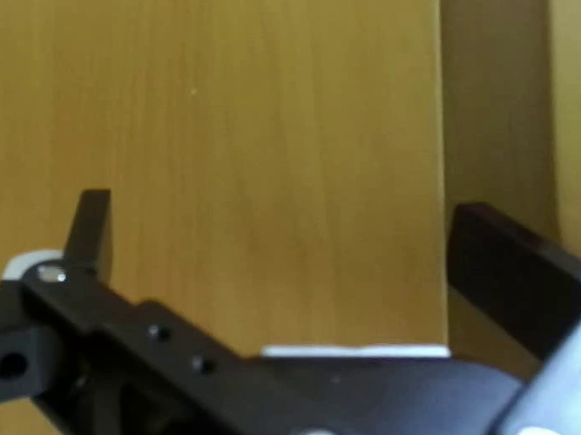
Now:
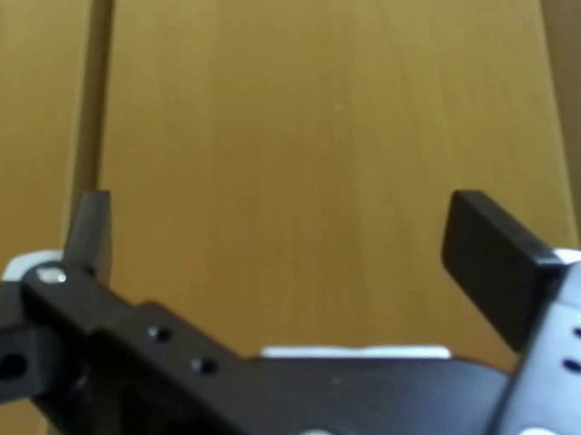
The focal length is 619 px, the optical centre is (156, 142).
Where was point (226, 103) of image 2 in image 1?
[70, 63]
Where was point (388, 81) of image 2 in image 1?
[253, 58]
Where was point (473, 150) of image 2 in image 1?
[344, 162]
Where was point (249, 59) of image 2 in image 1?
[96, 7]
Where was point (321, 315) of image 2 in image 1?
hidden
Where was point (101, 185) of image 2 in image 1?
out of view
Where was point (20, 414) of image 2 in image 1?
out of view
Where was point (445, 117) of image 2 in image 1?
[316, 115]
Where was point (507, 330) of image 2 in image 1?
on the gripper
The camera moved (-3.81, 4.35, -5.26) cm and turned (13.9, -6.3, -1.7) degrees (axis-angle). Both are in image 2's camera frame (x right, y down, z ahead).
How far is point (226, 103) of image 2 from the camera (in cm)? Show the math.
Match in image 1: (70, 63)
Lens distortion: small
Corrected for the turn = (70, 63) rotated by (-13.9, 6.3, 1.7) degrees = (139, 213)
Shift in y = 213 - 103 = 110 px
Pixels from centre = 213 - 142 = 71 px
Depth = (focal length * move down - pixels from centre * move ahead) / shift = (619 * 4.35 - 71 * (-5.26)) / 110 = (2692.65 - (-373.46)) / 110 = 3066.11 / 110 = 27.9 cm
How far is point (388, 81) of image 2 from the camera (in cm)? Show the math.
Match in image 1: (253, 58)
Lens distortion: small
Corrected for the turn = (253, 58) rotated by (-13.9, 6.3, 1.7) degrees = (324, 213)
Shift in y = 213 - 81 = 132 px
Pixels from centre = 213 - 142 = 71 px
Depth = (focal length * move down - pixels from centre * move ahead) / shift = (619 * 4.35 - 71 * (-5.26)) / 132 = (2692.65 - (-373.46)) / 132 = 3066.11 / 132 = 23.2 cm
